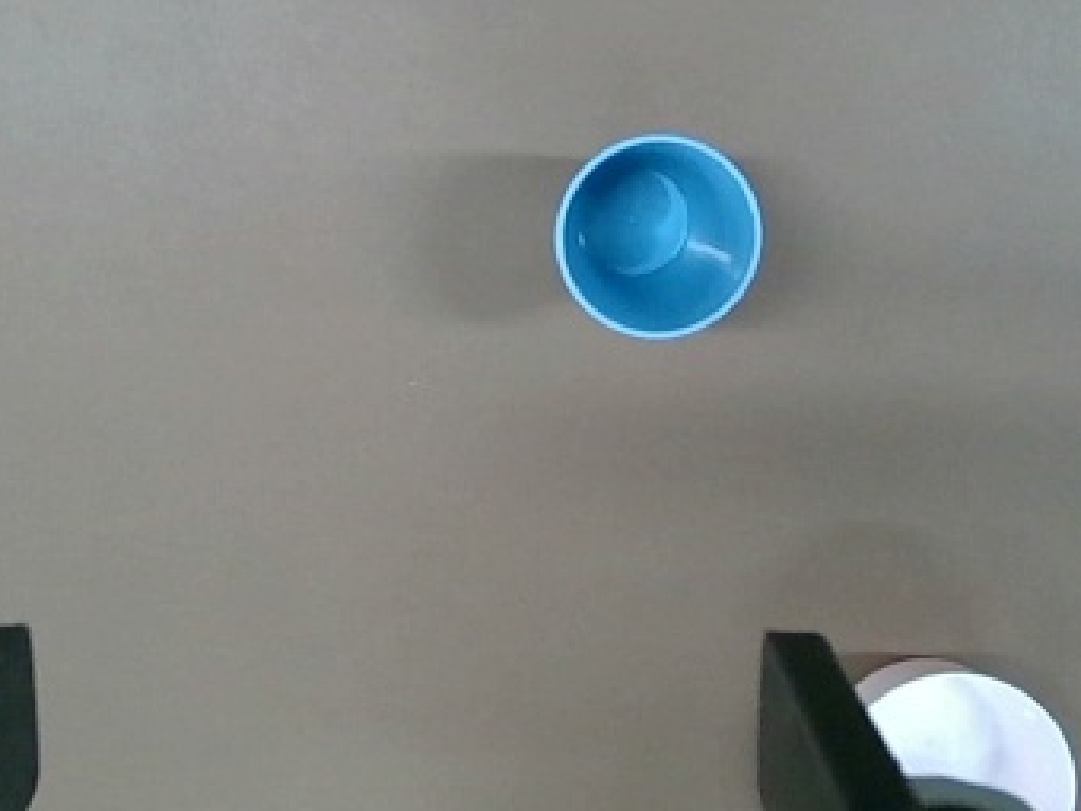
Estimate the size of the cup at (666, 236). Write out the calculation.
Actual size: about 9.6 cm
Endpoints: (557, 236), (761, 236)
Apparent size = 761 - 557 = 204 px
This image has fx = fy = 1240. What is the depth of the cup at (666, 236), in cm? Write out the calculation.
Depth = focal length * actual size / apparent size = 1240 * 9.6 / 204 = 58.4 cm
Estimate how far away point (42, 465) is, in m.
0.620
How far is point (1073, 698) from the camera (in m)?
0.624
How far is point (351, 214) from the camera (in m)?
0.610
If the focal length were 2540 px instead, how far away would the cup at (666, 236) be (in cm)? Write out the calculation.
Depth = focal length * actual size / apparent size = 2540 * 9.6 / 204 = 119.5 cm
